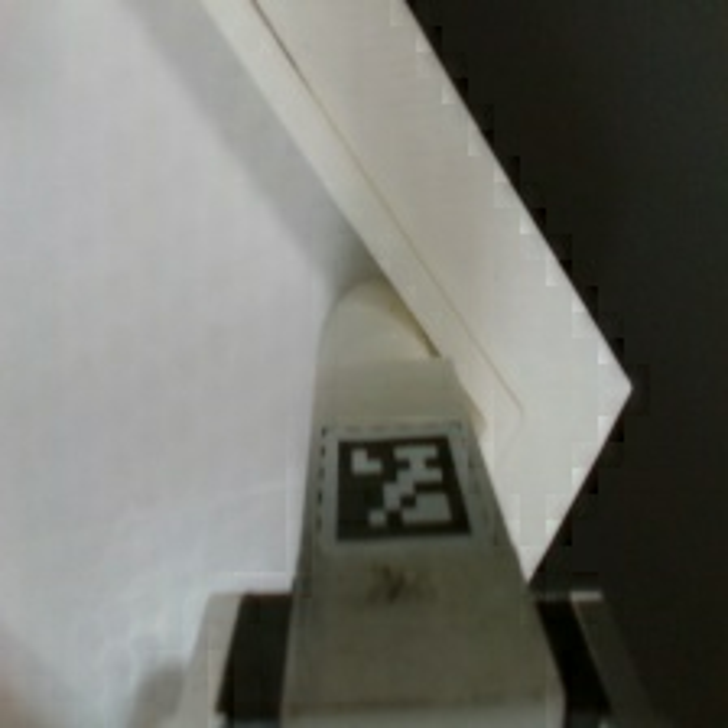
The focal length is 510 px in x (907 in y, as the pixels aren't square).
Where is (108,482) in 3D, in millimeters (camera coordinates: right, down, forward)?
(-77, 21, 152)

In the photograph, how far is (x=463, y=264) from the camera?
12.2 cm

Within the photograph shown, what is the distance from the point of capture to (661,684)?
18.8 centimetres

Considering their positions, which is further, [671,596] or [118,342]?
[671,596]

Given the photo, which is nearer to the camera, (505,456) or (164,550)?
(505,456)

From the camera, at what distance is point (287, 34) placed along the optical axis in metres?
0.108

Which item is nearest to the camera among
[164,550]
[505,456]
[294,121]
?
[294,121]

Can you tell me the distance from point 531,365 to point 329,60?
0.210 feet

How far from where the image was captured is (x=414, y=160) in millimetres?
116

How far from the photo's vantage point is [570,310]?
0.127 meters

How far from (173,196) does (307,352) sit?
1.70 inches

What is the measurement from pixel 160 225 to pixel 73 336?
3.1cm

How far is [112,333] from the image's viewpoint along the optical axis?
14.4 centimetres

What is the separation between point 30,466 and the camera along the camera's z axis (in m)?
0.149

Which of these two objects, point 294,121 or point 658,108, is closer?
point 294,121

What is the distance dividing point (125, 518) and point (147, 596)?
0.016 metres

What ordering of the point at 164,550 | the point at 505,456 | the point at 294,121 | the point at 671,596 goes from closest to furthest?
the point at 294,121 → the point at 505,456 → the point at 164,550 → the point at 671,596

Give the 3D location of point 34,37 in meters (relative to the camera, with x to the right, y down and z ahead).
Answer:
(-0.084, -0.045, 0.128)

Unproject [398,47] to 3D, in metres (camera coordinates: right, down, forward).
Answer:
(0.006, -0.038, 0.110)

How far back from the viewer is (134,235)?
139 mm

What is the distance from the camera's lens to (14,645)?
16.0cm

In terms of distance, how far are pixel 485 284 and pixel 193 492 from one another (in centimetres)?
9.3

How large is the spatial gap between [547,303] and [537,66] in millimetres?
41
